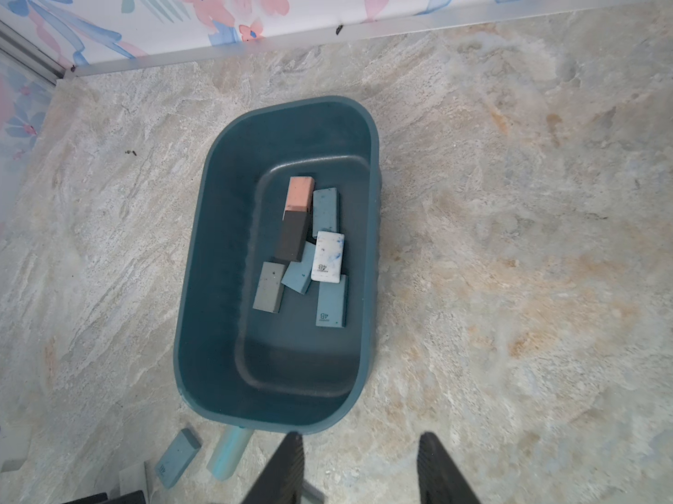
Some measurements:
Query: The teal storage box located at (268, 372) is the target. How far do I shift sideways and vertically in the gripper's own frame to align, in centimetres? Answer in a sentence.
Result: The alignment correction needed for the teal storage box located at (268, 372) in the tool frame is 9.0 cm to the left and 11.8 cm down.
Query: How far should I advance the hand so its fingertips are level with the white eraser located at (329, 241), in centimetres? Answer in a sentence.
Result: For the fingertips to be even with the white eraser located at (329, 241), the arm must advance 20.2 cm.
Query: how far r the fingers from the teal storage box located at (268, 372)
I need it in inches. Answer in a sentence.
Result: Measured at the fingertips, my distance to the teal storage box located at (268, 372) is 8.5 in.
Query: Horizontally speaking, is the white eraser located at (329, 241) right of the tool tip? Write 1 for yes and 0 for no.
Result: 0
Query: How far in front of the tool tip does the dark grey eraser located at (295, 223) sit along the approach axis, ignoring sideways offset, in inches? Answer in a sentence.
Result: The approach depth from the fingertips to the dark grey eraser located at (295, 223) is about 8.5 in.
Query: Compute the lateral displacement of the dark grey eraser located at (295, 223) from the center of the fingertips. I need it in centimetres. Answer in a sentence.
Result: Measured sideways from the fingers, the position of the dark grey eraser located at (295, 223) is 6.5 cm to the left.
